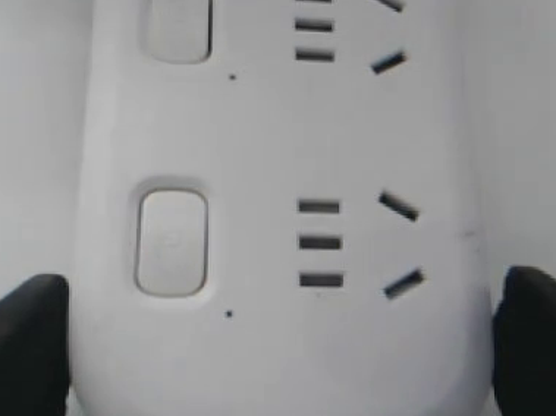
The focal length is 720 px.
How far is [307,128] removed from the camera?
0.128 m

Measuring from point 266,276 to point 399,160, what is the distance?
3.2 centimetres

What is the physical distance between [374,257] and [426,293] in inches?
0.52

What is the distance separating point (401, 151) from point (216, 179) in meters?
0.034

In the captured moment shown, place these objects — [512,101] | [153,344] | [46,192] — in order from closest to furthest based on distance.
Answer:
1. [153,344]
2. [46,192]
3. [512,101]

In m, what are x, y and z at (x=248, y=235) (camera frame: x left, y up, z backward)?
(0.005, -0.004, -0.121)

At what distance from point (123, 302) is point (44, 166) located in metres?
0.056

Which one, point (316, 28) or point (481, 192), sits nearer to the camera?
point (316, 28)

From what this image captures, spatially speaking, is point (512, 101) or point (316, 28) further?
point (512, 101)

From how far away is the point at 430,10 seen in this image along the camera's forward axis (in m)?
0.138

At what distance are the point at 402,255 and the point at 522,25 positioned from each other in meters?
0.083

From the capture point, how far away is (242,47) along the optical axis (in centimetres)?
13.0

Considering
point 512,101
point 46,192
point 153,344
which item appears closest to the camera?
point 153,344

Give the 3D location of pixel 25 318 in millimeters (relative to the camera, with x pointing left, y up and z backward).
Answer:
(35, -15, -102)

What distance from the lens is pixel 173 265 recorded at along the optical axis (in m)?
0.118

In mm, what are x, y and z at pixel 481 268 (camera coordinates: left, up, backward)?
(-35, -10, -126)

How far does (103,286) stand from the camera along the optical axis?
115 millimetres

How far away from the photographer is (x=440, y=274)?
0.405ft

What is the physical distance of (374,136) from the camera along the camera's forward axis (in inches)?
5.09

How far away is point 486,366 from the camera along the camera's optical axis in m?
0.090

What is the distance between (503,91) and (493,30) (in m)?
0.016

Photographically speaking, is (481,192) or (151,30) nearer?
(151,30)

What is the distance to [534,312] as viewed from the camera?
109 millimetres
